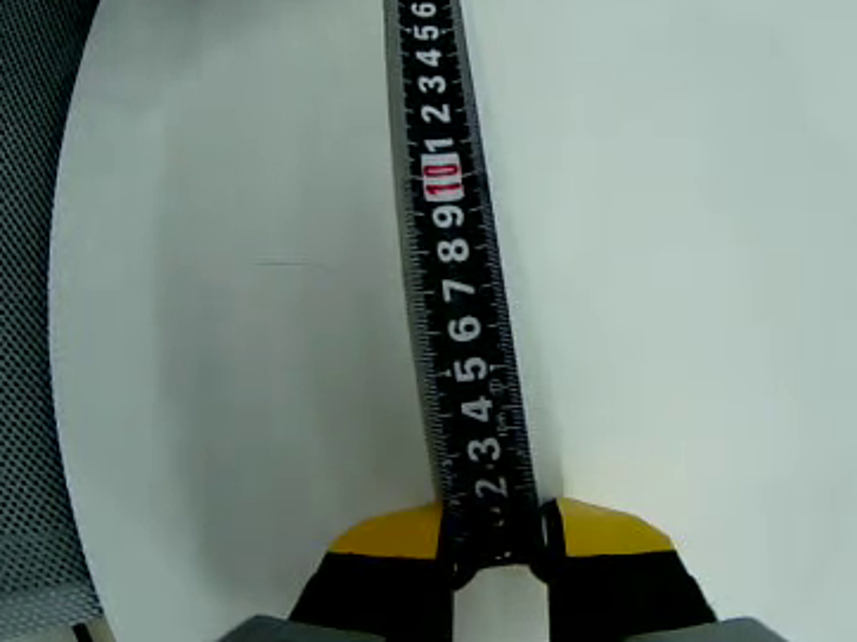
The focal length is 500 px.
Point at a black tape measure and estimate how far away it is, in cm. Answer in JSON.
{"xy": [455, 285], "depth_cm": 11.6}
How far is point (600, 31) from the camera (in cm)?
15.0
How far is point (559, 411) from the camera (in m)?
0.13
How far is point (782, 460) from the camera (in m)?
0.12
